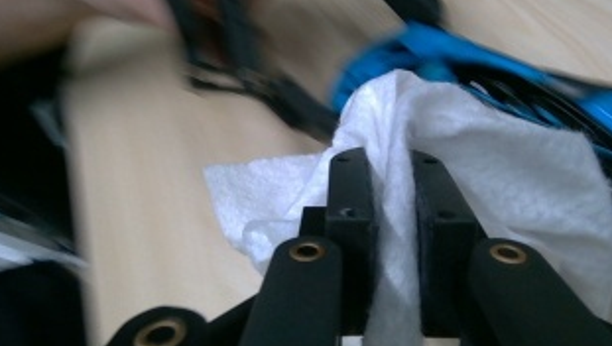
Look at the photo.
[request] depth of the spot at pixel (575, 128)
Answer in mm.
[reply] 136mm.
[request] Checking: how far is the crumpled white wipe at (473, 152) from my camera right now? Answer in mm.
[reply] 105mm.
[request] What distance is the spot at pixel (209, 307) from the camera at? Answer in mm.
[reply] 194mm.
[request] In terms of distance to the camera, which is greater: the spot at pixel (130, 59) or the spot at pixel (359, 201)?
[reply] The spot at pixel (130, 59).
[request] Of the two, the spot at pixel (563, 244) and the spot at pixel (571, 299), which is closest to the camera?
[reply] The spot at pixel (571, 299).
